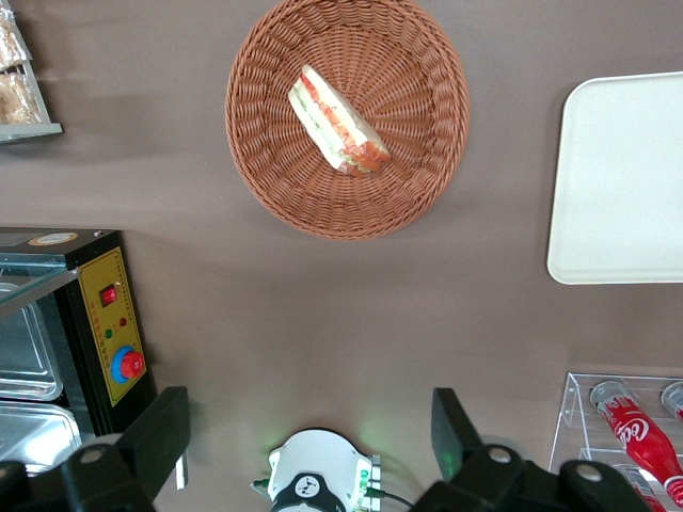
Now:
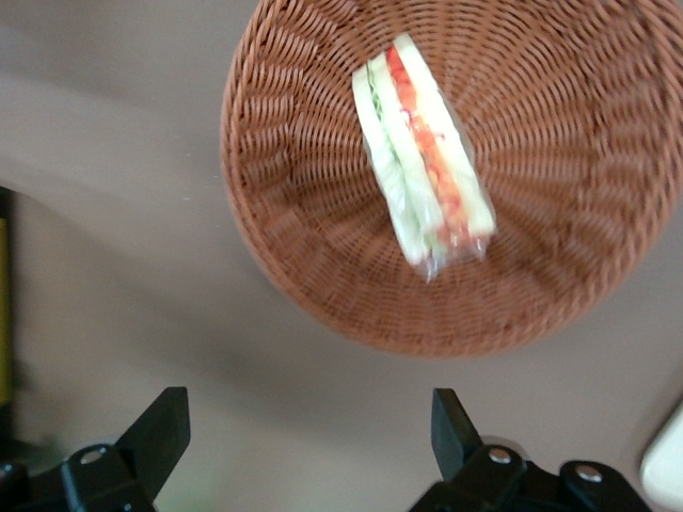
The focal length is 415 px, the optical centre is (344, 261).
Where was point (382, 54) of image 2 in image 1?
[299, 78]
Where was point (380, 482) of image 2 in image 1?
[397, 342]
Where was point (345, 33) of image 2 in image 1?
[277, 74]
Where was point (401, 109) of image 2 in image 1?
[314, 102]
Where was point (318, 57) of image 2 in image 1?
[268, 91]
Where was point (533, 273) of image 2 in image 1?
[425, 166]
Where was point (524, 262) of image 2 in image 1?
[420, 162]
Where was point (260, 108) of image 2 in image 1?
[246, 128]
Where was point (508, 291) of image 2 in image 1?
[416, 182]
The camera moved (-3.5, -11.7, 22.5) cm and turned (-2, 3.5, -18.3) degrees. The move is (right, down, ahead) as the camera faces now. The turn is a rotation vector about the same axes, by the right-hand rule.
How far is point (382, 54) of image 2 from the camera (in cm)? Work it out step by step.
In image 1: (299, 78)
Lens distortion: small
Corrected for the turn = (299, 78) rotated by (2, -3.5, 18.3) degrees = (336, 51)
Shift in x = 336 - 382 = -46 px
Pixels from centre = 336 - 344 = -8 px
Depth = (focal length * move right - pixels from centre * move ahead) / shift = (415 * (-3.5) - (-8) * 22.5) / (-46) = (-1452.5 - (-180)) / (-46) = -1272.5 / (-46) = 27.7 cm
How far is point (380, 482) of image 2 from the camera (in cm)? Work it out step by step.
In image 1: (397, 342)
Lens distortion: small
Corrected for the turn = (397, 342) rotated by (2, -3.5, 18.3) degrees = (346, 335)
Shift in y = 335 - 482 = -147 px
Pixels from centre = 335 - 261 = 74 px
Depth = (focal length * move down - pixels from centre * move ahead) / shift = (415 * (-11.7) - 74 * 22.5) / (-147) = (-4855.5 - 1665) / (-147) = -6520.5 / (-147) = 44.4 cm
